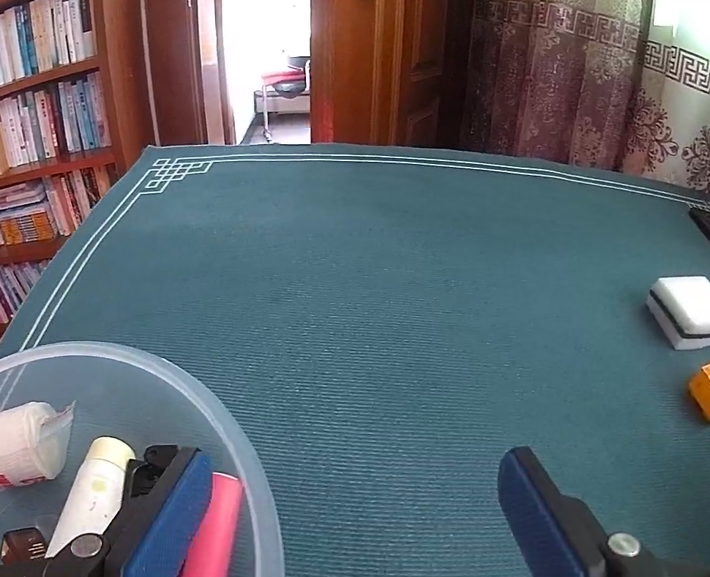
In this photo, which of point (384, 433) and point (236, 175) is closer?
point (384, 433)

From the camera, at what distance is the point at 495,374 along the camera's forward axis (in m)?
0.238

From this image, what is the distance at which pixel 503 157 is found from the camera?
0.490 metres

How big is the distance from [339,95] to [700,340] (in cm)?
51.2

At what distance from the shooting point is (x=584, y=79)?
574 millimetres

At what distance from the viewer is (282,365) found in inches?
9.42

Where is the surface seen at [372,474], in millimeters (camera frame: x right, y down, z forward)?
(8, 83, 190)

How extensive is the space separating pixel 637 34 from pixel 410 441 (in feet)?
2.182

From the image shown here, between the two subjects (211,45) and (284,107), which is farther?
(284,107)

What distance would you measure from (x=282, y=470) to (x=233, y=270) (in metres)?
0.159

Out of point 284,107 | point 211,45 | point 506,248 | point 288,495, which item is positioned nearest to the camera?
point 288,495

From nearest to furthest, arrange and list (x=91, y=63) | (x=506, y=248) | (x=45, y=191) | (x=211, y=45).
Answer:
(x=506, y=248)
(x=91, y=63)
(x=45, y=191)
(x=211, y=45)

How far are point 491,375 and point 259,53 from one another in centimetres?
320.1

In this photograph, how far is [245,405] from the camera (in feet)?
0.713

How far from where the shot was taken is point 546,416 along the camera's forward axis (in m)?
0.215

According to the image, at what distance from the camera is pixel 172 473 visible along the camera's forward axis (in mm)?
94

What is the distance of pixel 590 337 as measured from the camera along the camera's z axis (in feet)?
0.856

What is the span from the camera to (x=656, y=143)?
0.495 metres

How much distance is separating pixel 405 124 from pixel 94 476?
0.783 m

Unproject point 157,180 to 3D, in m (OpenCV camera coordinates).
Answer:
(-0.204, -0.116, 0.428)

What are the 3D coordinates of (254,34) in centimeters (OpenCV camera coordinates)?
(-74.7, -193.5, 295.5)

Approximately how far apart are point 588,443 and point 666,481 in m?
0.052

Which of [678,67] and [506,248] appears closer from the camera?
[506,248]
